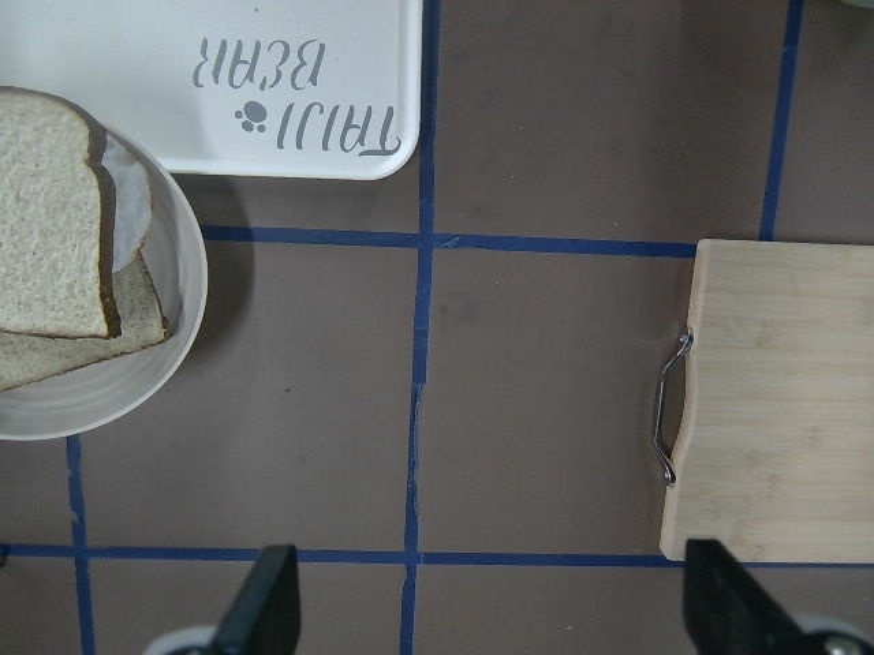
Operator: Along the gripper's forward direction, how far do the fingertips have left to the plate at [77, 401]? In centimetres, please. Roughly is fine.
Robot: 27 cm
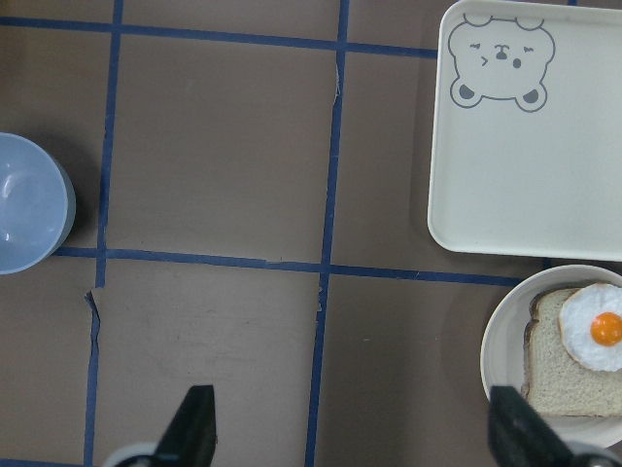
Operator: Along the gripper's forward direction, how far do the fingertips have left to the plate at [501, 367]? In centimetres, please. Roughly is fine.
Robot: 31 cm
